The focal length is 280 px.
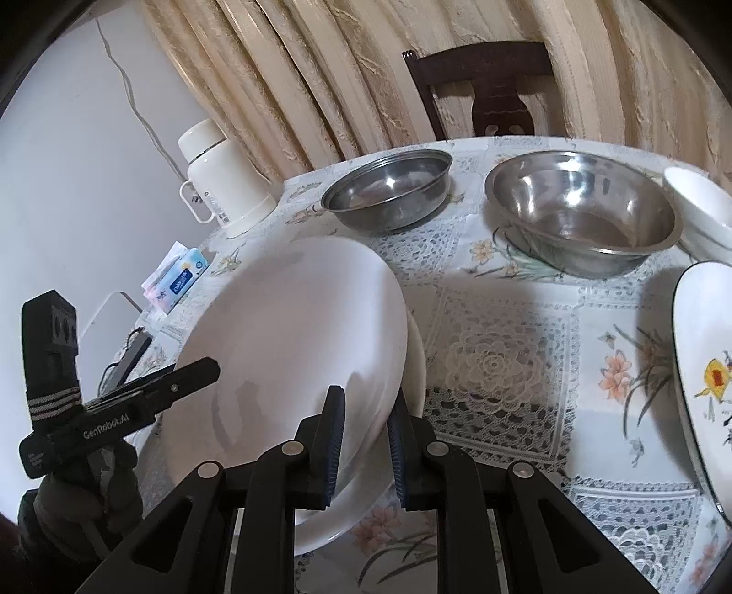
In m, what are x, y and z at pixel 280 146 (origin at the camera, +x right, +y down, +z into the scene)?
(-0.300, -0.597, 0.805)

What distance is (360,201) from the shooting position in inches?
12.19

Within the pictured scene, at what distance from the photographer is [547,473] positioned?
0.097m

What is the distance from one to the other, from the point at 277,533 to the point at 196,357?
19.5 cm

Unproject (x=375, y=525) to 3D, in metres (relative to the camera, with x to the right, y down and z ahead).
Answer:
(0.004, 0.103, 0.112)

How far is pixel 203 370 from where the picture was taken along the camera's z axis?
6.77 inches

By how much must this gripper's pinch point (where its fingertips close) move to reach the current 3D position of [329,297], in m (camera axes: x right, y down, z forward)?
(-0.025, -0.050, 0.050)

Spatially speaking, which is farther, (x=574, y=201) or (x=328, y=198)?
(x=328, y=198)

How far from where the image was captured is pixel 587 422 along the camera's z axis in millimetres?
102

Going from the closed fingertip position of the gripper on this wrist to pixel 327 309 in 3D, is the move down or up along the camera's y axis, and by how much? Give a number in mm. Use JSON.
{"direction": "up", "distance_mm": 43}

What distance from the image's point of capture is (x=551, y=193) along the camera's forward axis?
19.1 centimetres

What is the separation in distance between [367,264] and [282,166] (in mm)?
975

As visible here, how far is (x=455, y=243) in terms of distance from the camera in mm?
231

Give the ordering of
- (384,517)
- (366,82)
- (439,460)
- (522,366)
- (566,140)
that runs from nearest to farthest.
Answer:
(439,460) < (384,517) < (522,366) < (566,140) < (366,82)

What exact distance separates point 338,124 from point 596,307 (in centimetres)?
81.6

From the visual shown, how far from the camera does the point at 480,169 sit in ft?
1.031

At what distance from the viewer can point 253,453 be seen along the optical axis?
0.148 metres

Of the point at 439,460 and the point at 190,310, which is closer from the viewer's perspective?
the point at 439,460

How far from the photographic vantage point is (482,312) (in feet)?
0.568

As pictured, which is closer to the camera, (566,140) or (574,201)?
(574,201)

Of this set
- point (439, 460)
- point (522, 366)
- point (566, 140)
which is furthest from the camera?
point (566, 140)

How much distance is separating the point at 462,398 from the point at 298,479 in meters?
0.102

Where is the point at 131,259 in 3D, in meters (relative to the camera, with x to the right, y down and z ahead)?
(-0.859, -0.218, 0.742)

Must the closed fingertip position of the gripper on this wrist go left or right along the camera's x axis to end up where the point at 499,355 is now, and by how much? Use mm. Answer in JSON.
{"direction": "right", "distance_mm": 75}

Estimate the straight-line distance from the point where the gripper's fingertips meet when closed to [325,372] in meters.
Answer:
0.039

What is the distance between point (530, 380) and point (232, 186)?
1.751 feet

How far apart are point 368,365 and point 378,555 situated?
102 mm
